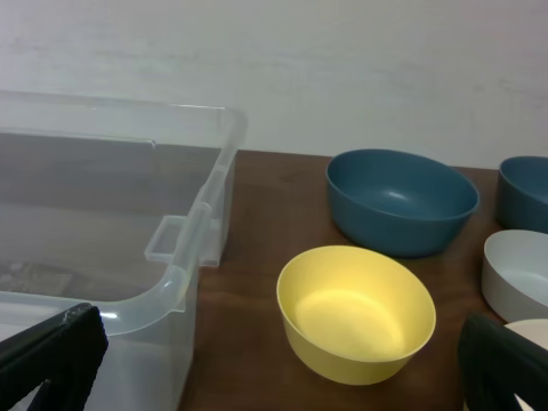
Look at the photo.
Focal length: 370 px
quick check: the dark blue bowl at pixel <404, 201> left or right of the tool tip right
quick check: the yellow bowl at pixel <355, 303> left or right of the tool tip right
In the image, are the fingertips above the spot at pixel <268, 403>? yes
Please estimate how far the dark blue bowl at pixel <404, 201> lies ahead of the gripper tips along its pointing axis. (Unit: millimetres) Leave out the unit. 375
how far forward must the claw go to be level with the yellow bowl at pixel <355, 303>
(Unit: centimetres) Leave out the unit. 19.3
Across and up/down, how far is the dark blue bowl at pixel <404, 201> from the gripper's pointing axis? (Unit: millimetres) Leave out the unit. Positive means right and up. 168, -128
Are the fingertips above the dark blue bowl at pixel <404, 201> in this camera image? no
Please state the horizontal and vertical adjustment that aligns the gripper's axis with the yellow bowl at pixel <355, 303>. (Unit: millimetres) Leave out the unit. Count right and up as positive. 70, -146
